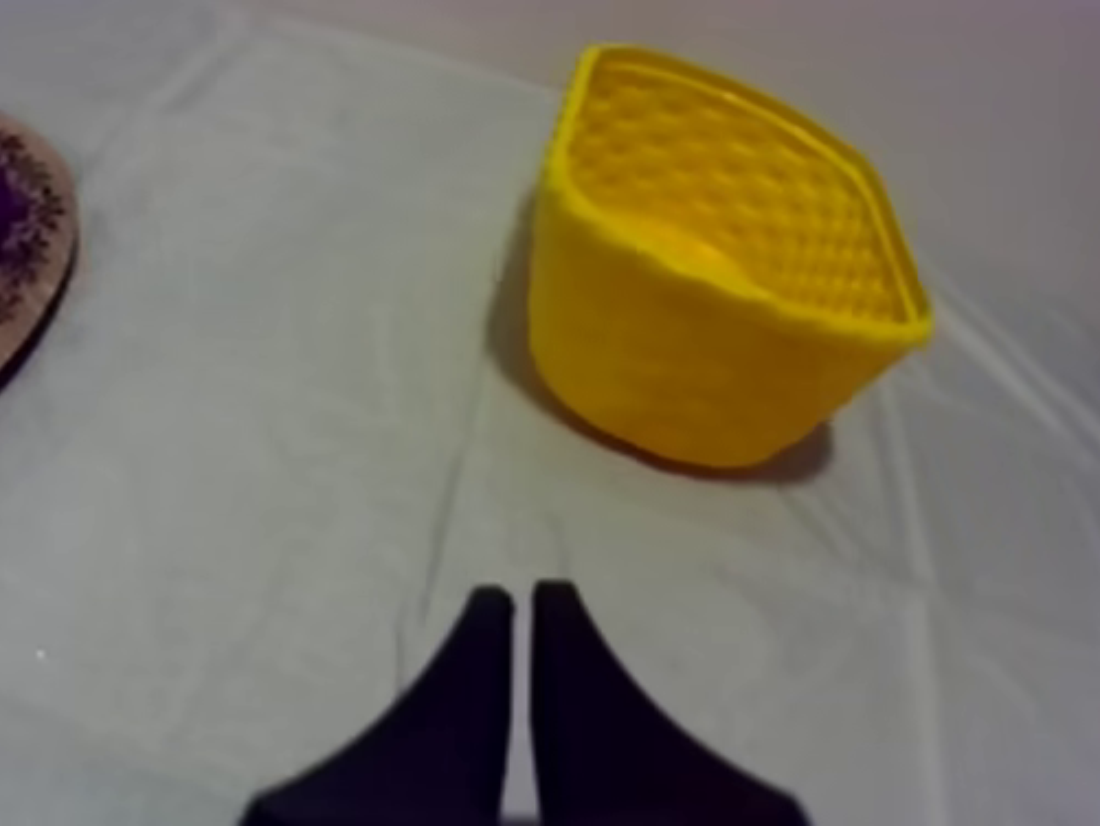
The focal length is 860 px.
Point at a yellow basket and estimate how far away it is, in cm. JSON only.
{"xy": [727, 299], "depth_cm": 30.0}
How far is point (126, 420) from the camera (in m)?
0.301
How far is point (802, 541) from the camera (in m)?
0.376
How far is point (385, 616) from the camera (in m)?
0.286
